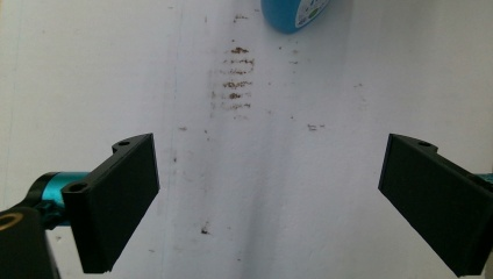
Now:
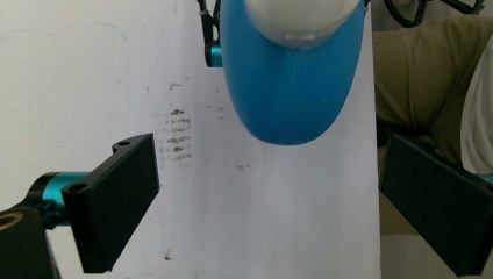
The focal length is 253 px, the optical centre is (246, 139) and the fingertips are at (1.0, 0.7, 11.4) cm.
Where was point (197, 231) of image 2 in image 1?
[246, 202]
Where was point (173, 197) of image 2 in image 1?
[222, 155]
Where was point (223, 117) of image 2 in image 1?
[297, 63]
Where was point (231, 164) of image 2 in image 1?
[301, 122]
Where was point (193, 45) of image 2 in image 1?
out of view
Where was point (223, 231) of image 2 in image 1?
[281, 206]
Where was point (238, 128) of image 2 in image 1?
[314, 79]
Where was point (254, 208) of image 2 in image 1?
[323, 181]
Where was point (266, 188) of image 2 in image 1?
[342, 158]
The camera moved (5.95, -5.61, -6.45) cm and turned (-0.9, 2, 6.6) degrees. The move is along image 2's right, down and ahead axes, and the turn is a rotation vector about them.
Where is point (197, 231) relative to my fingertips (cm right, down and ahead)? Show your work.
In image 1: (246, 202)
Lens distortion: small
Corrected for the turn = (246, 202) rotated by (0.9, -2, -6.6) degrees = (244, 198)
Shift in x = 244 − 197 = 47 px
Pixels from centre = 244 − 246 = -2 px
Depth = (focal length × move right − pixels from centre × move ahead) ÷ shift = (253 × 5.95 − (-2) × (-6.45)) ÷ 47 = (1505.35 − 12.9) ÷ 47 = 1492.45 ÷ 47 = 31.8 cm
Right of the camera ≈ -6.3 cm
Down from the camera ≈ 11.7 cm
Offset = (right, down, depth) − fingertips = (-6.3, 11.7, 31.8) − (1.0, 0.7, 11.4) = (-7.3, 11.0, 20.4) cm
Would the fingertips close on that exact spot? no
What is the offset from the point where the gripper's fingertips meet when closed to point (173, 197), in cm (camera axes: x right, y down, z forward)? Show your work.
In image 1: (222, 155)
Lens distortion: small
Corrected for the turn = (222, 155) rotated by (0.9, -2, -6.6) degrees = (215, 154)
Shift in y = 154 − 197 = -43 px
Pixels from centre = 154 − 139 = 15 px
Depth = (focal length × move down − pixels from centre × move ahead) ÷ shift = (253 × (-5.61) − 15 × (-6.45)) ÷ (-43) = (-1419.33 − (-96.75)) ÷ (-43) = -1322.58 ÷ (-43) = 30.8 cm
Right of the camera = (x − centre x) × depth ÷ focal length = (173 − 246) × 30.8 ÷ 253 = -8.9 cm
Down from the camera = (y − centre y) × depth ÷ focal length = (197 − 139) × 30.8 ÷ 253 = 7.1 cm
Offset = (right, down, depth) − fingertips = (-8.9, 7.1, 30.8) − (1.0, 0.7, 11.4) = (-9.9, 6.4, 19.4) cm
Would the fingertips close on that exact spot? no
